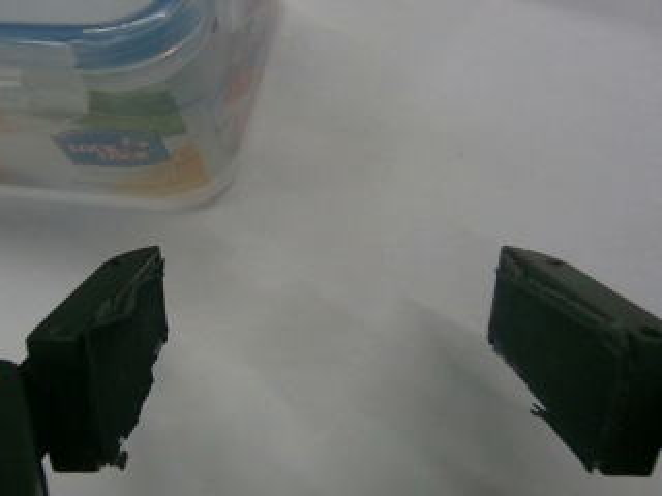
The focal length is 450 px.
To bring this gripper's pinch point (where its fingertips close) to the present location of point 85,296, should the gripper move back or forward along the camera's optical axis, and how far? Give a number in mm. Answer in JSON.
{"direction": "back", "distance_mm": 42}

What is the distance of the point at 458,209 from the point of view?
0.152 meters

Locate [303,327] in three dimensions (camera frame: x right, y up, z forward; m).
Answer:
(-0.009, -0.024, 0.134)

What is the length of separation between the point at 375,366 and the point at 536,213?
0.073 meters

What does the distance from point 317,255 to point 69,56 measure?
0.086 metres

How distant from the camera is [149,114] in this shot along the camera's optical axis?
11.6 cm

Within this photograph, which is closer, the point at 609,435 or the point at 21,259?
the point at 609,435

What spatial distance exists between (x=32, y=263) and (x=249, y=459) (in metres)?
0.098

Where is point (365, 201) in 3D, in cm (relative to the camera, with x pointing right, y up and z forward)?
(1.1, 1.6, 15.3)

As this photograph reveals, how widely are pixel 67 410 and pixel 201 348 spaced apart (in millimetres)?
69

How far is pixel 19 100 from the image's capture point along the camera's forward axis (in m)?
0.107

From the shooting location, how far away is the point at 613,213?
5.91 inches

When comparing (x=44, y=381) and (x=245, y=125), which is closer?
(x=44, y=381)

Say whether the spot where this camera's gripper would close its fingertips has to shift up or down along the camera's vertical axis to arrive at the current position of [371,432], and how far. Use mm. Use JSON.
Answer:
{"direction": "down", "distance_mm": 43}

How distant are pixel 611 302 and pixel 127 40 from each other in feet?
0.351

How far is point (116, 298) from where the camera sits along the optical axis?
0.072 metres

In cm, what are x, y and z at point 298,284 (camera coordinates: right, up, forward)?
(-1.0, -1.1, 14.0)

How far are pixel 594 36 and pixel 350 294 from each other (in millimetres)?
141

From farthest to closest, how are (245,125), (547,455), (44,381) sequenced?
(245,125), (547,455), (44,381)

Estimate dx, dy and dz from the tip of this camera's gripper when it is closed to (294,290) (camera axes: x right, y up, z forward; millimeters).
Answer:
(-10, -7, 26)

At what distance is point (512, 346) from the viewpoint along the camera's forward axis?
0.311 feet

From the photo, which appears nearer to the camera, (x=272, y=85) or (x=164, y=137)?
(x=164, y=137)

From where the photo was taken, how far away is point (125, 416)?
0.072m

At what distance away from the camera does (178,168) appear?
0.455ft

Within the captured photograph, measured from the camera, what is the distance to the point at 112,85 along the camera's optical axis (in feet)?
0.333

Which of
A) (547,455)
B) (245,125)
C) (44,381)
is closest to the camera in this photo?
(44,381)

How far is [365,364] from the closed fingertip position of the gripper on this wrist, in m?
0.034
